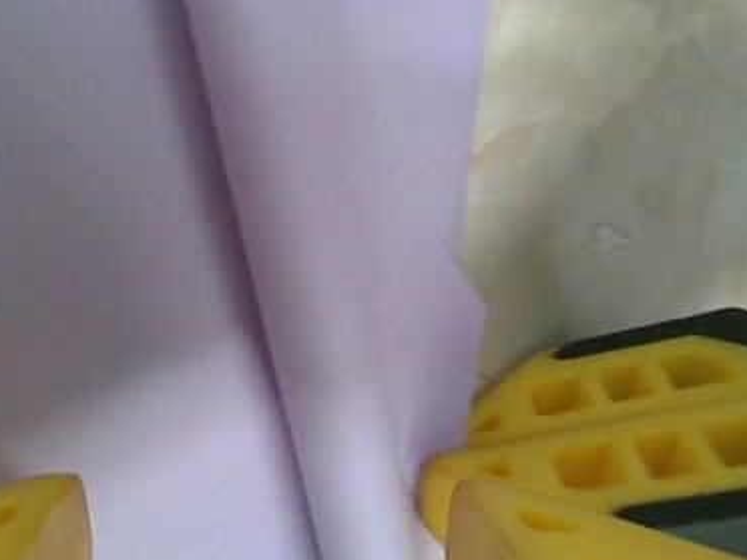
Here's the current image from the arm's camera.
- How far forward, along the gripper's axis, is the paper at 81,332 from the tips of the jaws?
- 1.7cm.
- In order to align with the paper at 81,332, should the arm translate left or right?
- Confirmed: left.
